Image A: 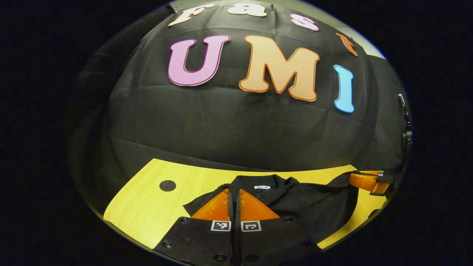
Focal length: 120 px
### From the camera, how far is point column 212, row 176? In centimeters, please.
about 33.8 centimetres

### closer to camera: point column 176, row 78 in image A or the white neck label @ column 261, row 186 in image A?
the white neck label @ column 261, row 186 in image A

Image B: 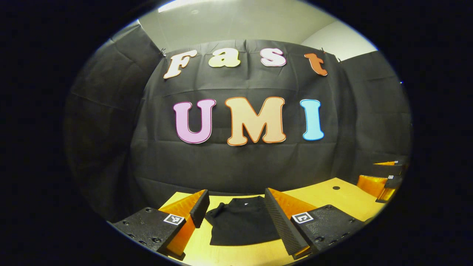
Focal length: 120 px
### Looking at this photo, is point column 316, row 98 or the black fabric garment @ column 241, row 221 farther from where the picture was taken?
point column 316, row 98

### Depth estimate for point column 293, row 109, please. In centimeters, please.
about 62.1 centimetres

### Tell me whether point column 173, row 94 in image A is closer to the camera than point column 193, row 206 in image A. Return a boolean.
false

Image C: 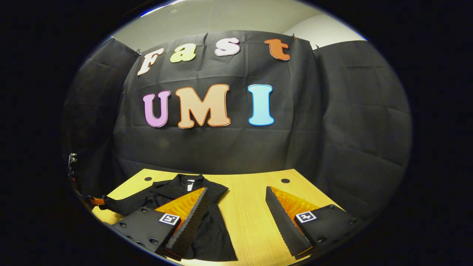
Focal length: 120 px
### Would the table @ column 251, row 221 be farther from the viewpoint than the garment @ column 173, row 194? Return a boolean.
false

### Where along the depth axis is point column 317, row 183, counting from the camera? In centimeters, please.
about 78.1 centimetres

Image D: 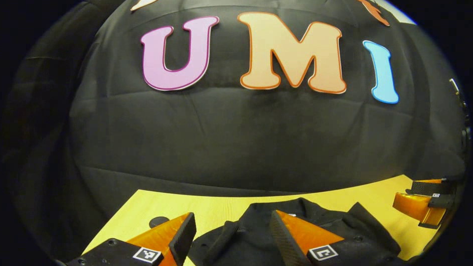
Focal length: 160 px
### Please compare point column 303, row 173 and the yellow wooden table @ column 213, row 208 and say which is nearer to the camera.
the yellow wooden table @ column 213, row 208

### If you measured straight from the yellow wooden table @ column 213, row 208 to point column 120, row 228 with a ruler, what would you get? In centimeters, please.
about 23.2 centimetres

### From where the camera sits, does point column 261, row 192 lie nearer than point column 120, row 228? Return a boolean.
false

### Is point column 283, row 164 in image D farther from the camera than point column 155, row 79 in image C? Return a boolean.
false

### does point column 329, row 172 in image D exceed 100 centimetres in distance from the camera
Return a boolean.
false

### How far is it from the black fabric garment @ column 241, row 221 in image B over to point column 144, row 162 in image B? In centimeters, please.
about 75.4 centimetres

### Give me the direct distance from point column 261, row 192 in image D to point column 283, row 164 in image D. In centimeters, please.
about 12.3 centimetres

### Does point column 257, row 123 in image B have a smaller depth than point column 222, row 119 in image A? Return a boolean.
false

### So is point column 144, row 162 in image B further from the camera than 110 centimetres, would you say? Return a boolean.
false

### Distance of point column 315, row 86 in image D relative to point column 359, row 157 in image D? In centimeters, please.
about 32.7 centimetres

